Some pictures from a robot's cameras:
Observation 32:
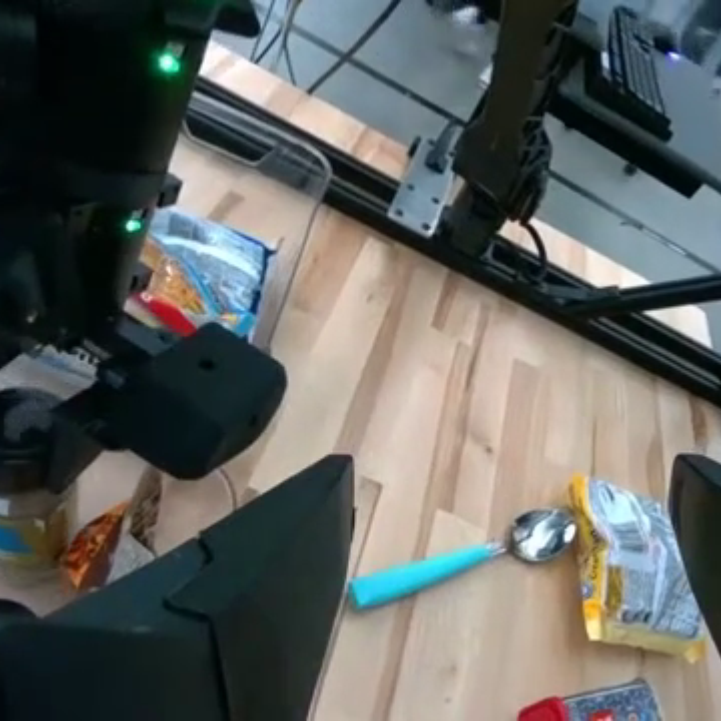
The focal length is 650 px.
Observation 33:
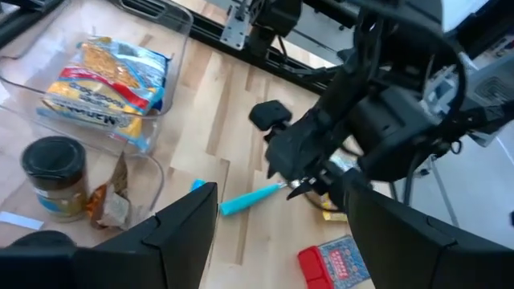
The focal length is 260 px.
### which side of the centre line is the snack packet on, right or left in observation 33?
left

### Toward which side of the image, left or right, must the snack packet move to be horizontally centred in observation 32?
left

